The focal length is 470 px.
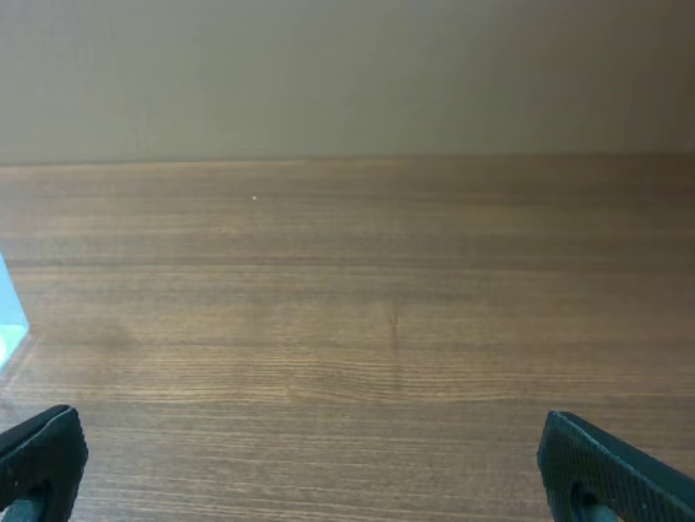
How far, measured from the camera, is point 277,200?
523 millimetres

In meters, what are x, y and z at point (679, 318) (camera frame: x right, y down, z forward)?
(0.257, 0.044, 0.382)

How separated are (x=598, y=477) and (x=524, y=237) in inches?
16.54

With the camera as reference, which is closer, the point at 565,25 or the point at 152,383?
the point at 152,383

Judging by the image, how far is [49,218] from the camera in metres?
0.481

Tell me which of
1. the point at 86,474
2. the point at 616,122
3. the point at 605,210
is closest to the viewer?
the point at 86,474

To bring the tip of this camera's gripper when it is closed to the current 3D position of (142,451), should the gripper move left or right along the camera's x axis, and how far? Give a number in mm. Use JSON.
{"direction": "left", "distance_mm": 113}

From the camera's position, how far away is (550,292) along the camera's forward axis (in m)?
0.404

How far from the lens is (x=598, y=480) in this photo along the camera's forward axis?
0.262 ft

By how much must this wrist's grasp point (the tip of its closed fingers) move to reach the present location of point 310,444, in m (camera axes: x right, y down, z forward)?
(-0.015, 0.074, 0.183)

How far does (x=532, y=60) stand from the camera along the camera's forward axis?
575 mm

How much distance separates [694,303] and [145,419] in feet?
1.398

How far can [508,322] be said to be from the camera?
372 millimetres

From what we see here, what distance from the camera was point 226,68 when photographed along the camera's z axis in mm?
547

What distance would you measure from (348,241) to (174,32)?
1.041 feet

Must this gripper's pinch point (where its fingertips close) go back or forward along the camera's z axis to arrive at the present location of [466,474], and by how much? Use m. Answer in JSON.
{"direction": "forward", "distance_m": 0.173}

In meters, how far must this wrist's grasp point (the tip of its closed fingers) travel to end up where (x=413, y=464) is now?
0.199

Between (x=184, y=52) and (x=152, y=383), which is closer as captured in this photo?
(x=152, y=383)

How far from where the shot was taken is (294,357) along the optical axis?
33.3cm

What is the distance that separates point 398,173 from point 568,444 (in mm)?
518

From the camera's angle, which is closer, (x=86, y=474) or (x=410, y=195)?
(x=86, y=474)

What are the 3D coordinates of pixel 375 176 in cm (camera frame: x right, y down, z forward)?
(3.4, -10.4, 58.1)

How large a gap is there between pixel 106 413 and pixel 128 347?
59mm

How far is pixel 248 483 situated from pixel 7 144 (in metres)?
0.569

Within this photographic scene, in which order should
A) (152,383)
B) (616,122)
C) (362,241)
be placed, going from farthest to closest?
1. (616,122)
2. (362,241)
3. (152,383)

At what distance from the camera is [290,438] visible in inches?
11.05

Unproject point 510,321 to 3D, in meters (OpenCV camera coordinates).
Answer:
(0.125, 0.046, 0.373)
